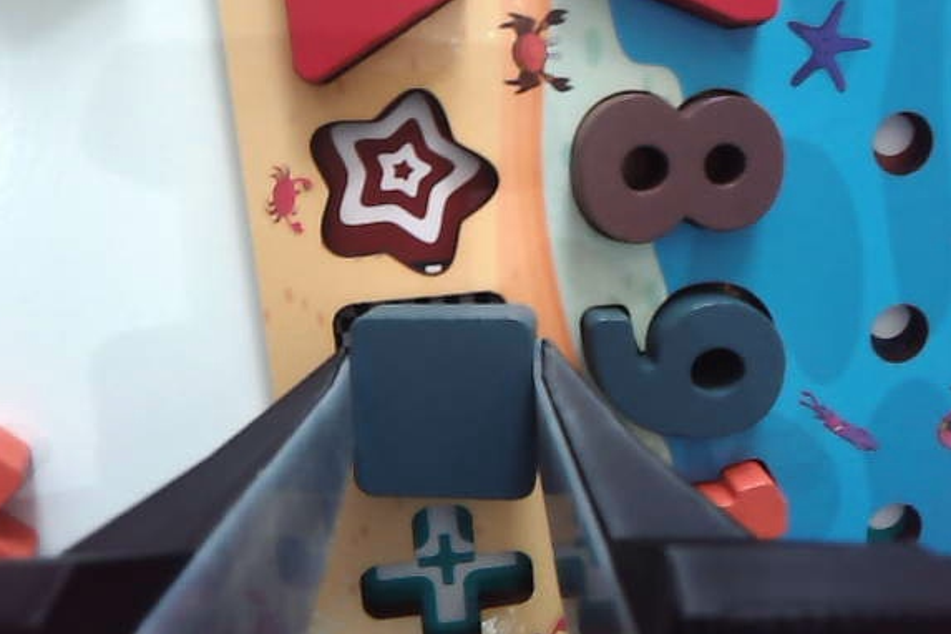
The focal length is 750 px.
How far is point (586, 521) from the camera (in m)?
0.070
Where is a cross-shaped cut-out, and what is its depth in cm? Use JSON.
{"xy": [442, 570], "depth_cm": 15.8}
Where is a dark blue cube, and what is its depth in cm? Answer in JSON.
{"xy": [447, 402], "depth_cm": 11.3}
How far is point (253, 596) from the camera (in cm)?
7.5
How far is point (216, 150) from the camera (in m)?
0.137
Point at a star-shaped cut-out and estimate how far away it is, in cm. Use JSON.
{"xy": [404, 180], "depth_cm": 14.3}
